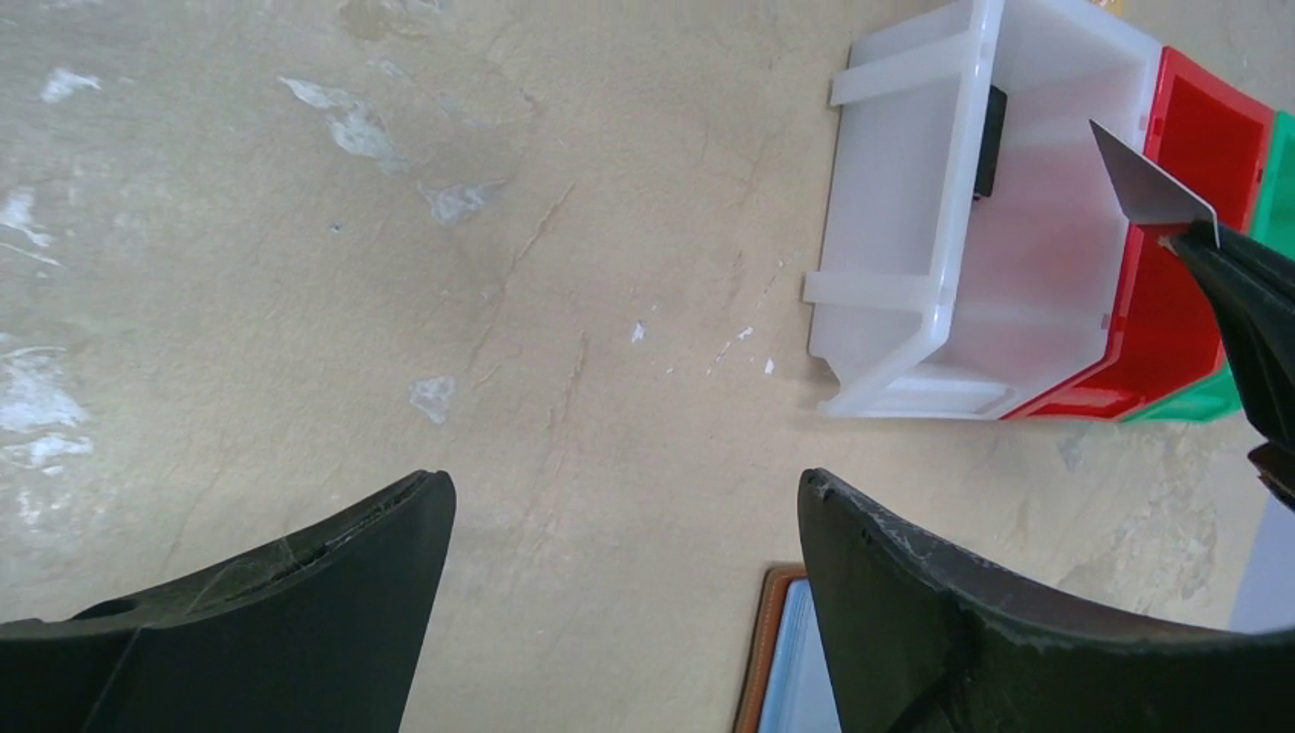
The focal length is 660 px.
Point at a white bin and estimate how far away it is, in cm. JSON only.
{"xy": [973, 355], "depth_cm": 35.0}
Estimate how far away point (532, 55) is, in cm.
23.6
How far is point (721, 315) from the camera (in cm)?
29.1
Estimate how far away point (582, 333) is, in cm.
26.2
